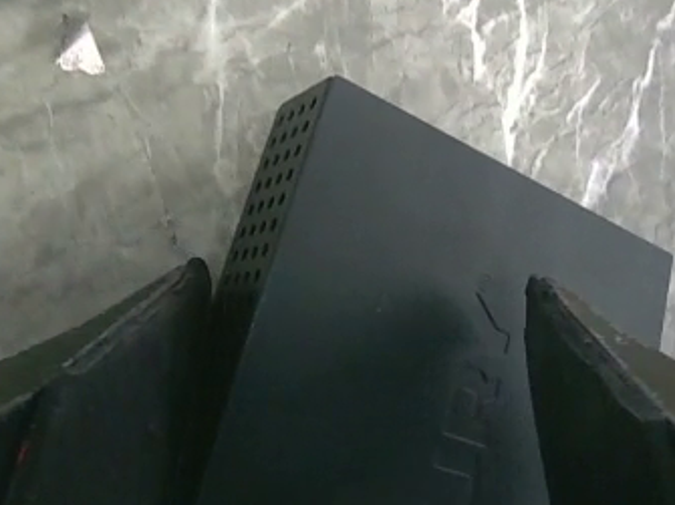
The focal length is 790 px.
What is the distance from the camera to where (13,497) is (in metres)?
0.08

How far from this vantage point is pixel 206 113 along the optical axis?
0.16 m

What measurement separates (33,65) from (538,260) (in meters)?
0.11

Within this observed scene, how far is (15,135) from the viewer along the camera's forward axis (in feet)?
0.47

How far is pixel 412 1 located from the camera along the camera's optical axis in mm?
188

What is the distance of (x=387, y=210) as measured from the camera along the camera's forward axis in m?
0.15

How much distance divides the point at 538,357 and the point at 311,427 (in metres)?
0.04

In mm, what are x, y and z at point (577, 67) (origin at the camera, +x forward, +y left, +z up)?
(213, -67, 52)

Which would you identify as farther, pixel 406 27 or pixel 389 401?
pixel 406 27

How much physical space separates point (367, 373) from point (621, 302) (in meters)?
0.07

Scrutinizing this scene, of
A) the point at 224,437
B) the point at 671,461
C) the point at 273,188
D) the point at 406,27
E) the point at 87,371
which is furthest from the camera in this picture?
the point at 406,27

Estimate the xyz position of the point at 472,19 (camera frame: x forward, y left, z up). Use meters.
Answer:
(0.196, -0.035, 0.060)

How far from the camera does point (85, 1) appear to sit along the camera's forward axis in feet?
0.50

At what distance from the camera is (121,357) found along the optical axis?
0.11 meters

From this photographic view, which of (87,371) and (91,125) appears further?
(91,125)

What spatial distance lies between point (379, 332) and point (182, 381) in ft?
0.12

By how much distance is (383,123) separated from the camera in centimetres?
15.0

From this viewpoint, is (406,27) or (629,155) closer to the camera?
(406,27)

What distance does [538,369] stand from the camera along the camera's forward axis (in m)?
0.14

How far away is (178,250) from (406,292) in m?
0.04

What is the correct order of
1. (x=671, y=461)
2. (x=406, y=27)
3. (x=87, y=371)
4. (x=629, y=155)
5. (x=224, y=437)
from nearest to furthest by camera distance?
(x=671, y=461)
(x=87, y=371)
(x=224, y=437)
(x=406, y=27)
(x=629, y=155)

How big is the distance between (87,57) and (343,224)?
59 millimetres

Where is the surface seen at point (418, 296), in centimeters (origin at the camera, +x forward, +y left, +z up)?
(15.0, -1.5, -0.8)
